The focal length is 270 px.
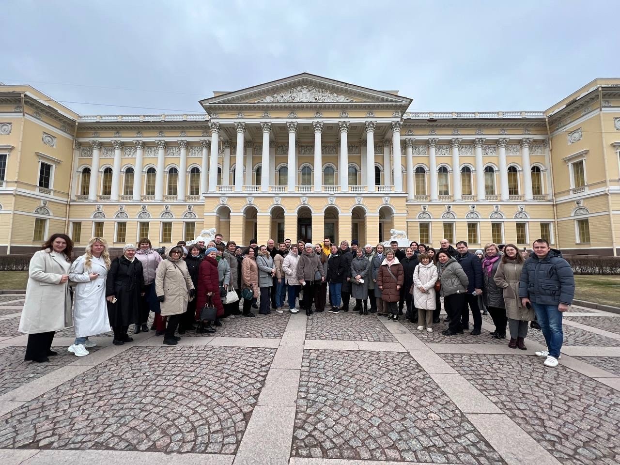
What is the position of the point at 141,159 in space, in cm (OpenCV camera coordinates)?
(-1765, -762, 2778)

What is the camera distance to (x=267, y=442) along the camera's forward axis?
220 cm

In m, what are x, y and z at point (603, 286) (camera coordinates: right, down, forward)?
(11.78, 2.17, 10.66)

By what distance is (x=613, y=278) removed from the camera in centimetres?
1258

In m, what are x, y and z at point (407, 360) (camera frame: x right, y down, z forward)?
(1.47, 1.93, 4.03)

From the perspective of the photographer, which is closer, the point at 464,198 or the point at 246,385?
the point at 246,385

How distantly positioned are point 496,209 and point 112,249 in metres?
36.7

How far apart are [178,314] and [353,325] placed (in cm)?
358

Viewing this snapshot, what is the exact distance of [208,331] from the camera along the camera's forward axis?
17.6ft

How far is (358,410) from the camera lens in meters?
2.72

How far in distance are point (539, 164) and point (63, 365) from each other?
117 ft

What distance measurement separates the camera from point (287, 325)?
5.86 m

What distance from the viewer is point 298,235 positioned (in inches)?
1046

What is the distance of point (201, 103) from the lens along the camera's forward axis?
24.3 meters

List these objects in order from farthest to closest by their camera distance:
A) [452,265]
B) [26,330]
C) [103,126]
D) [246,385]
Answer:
[103,126] > [452,265] > [26,330] > [246,385]

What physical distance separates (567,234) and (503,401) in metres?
30.1

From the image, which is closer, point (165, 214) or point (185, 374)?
point (185, 374)

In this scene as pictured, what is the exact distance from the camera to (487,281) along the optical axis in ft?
17.9

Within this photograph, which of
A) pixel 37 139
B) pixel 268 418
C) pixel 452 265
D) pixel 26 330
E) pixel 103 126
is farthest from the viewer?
pixel 103 126

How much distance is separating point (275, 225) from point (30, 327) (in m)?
23.2

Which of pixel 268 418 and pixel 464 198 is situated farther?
pixel 464 198

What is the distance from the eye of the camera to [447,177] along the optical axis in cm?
2744

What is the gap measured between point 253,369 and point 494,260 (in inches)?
203
